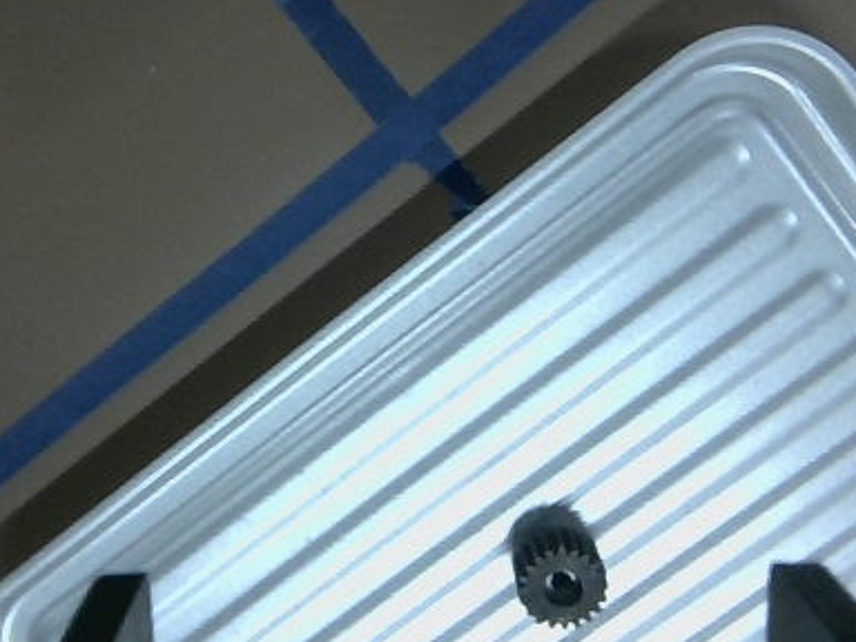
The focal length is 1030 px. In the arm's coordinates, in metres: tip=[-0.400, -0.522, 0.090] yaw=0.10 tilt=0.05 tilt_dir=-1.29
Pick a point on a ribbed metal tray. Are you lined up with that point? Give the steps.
Ribbed metal tray: at (725, 333)
Going straight down, the gripper lands at: (426, 417)
Gap right in the picture ~ 0.071 m
Gap up in the picture ~ 0.019 m
Picture right, in the arm's axes = (cos(yaw), sin(yaw)) = (cos(0.10), sin(0.10)) = (0.995, 0.100)
Picture up, in the arm's axes = (-sin(yaw), cos(yaw)) = (-0.100, 0.995)
Move = gap right * picture right + gap up * picture up = 0.071 * (0.995, 0.100) + 0.019 * (-0.100, 0.995) = (0.069, 0.026) m
Target = tip + move = (-0.400, -0.522) + (0.069, 0.026) = (-0.331, -0.496) m
Length of the move = sqrt(0.069**2 + 0.026**2) = 0.074 m
Lined up (within 0.02 m)? 0.074 >= 0.02, so no
